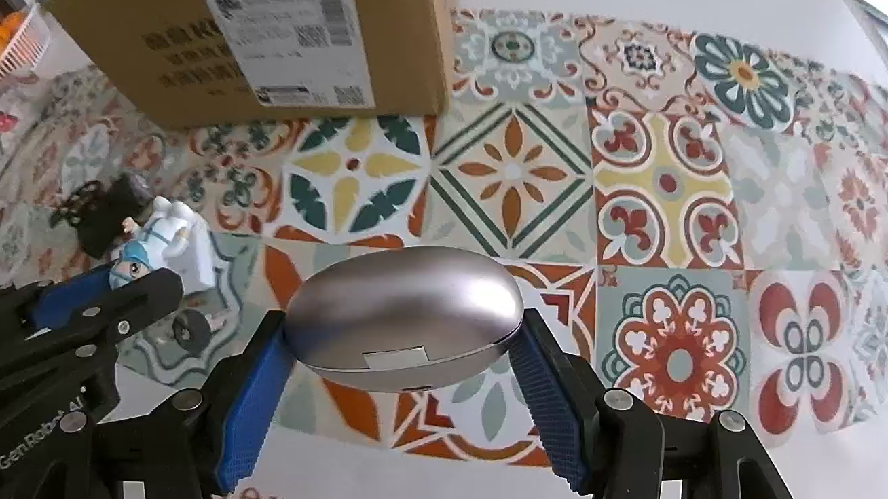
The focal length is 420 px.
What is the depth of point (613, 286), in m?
0.186
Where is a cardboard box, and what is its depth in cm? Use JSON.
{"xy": [132, 3], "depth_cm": 17.0}
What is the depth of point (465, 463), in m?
0.164
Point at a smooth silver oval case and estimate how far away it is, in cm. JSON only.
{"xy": [400, 319], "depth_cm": 9.1}
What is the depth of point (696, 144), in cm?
20.8
